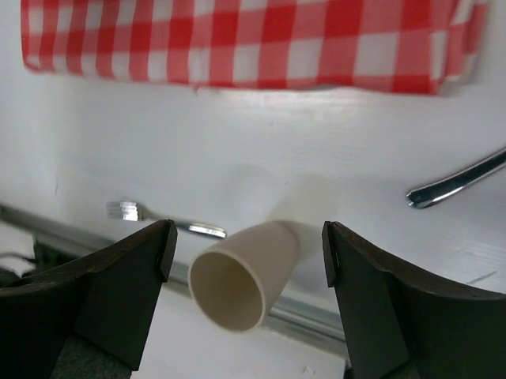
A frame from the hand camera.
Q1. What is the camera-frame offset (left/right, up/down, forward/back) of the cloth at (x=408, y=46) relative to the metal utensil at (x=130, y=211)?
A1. Right: 294 mm, up: 134 mm, back: 235 mm.

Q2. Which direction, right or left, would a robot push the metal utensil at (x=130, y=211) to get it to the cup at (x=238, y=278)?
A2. Right.

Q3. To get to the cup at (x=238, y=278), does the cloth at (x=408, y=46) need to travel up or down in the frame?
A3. Down.

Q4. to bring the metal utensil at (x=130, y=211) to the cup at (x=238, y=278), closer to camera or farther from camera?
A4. Closer.

